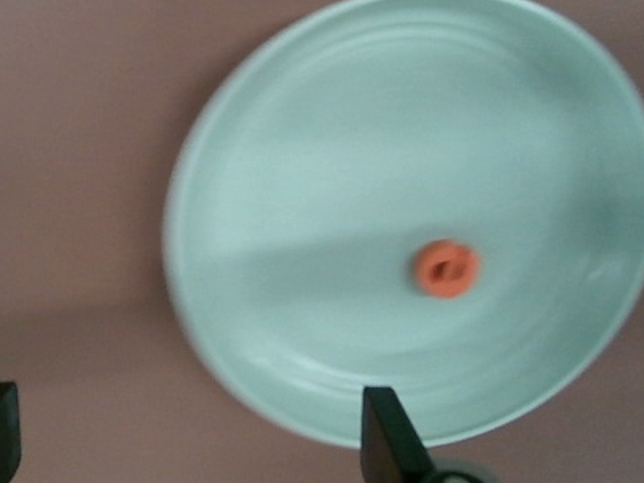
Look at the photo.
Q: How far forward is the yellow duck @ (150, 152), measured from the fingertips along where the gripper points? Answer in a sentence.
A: I don't see any yellow duck in this image.
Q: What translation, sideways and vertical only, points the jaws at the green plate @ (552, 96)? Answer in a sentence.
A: Lining the jaws up with the green plate @ (552, 96) requires a translation of 0.140 m right and 0.082 m up.
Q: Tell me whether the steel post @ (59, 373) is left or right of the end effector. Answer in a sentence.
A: I don't see the steel post anywhere in the frame.
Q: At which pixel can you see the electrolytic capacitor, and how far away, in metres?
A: I don't see the electrolytic capacitor anywhere in the frame.
